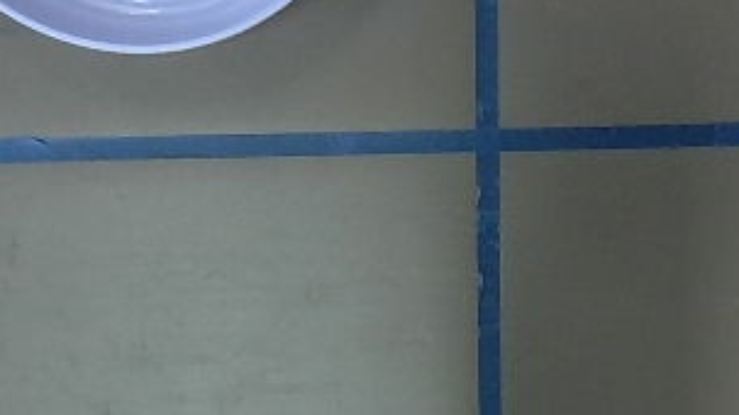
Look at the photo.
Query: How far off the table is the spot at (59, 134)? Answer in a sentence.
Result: Its height is 0.0 centimetres.
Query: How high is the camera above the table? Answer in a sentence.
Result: It's 48.6 centimetres up.
